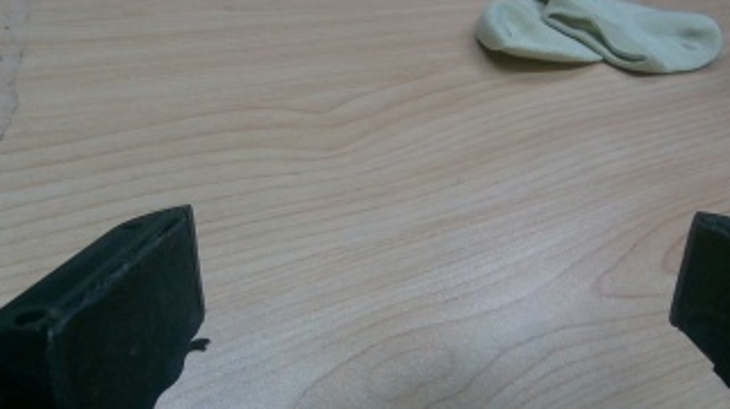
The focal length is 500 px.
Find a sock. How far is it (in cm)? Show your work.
Position in the image: (646, 39)
Opposite edges: (545, 19), (719, 52)
Span in pixels = √((719 − 545)² + (52 − 19)²) = 177 px
Physical span ≈ 9.7 cm
Distance = focal length × physical span / span in pixels = 500 × 9.7 / 177 = 27.4 cm
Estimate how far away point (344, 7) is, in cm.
28.6
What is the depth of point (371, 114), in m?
0.212
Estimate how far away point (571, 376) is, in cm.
13.3
